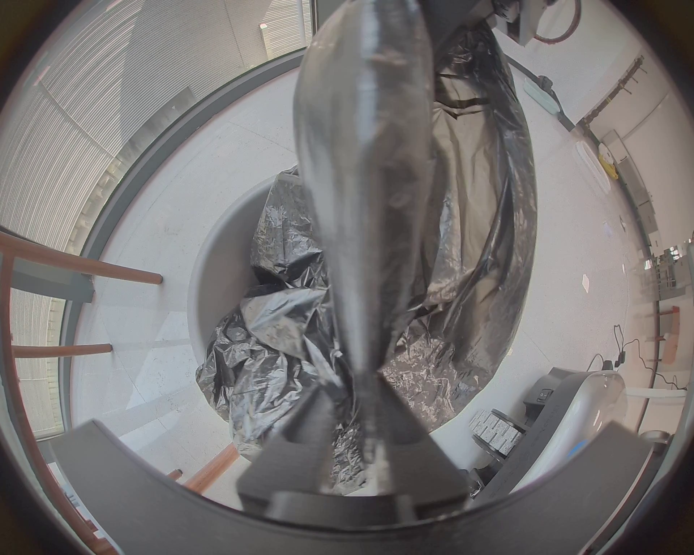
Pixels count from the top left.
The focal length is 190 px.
- What's the 3D distance point <191, 337> to point <213, 153>? Roughly is fine.
- roughly 55cm
- Tell me which of point <191, 337> and point <180, 336> sits nearer to the lens.
- point <191, 337>
- So how far away from us is point <230, 254> in this picture? Roughly is fine.
- roughly 15cm
- Depth of point <290, 155> from the viewer? Roughly is fine.
- roughly 41cm
- How far is point <226, 190> from where the picture was taken? Roughly is fine.
- roughly 38cm
- Could you estimate how far point <213, 153> is from the camera? Roughly is fine.
- roughly 40cm
- At what distance from the camera does point <269, 140> appear? Roughly is fine.
- roughly 41cm
- Estimate the true distance between point <269, 140> and point <226, 190>. Roughly is fine.
- roughly 18cm
